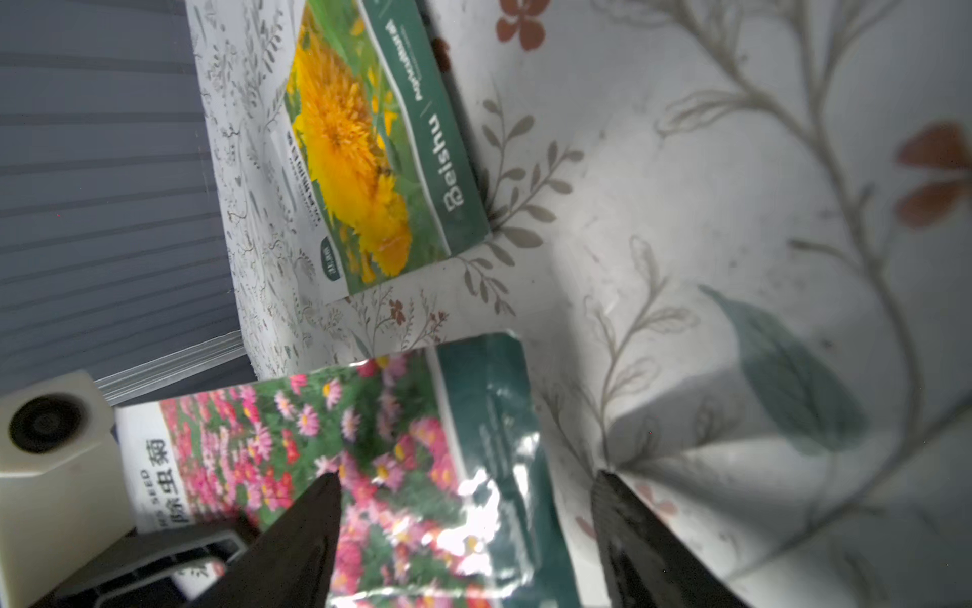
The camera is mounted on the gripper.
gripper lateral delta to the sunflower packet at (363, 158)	4.9 centimeters left
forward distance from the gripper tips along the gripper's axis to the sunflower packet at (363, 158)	9.7 centimeters
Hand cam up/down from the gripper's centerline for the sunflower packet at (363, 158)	up
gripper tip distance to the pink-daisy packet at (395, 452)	3.4 centimeters
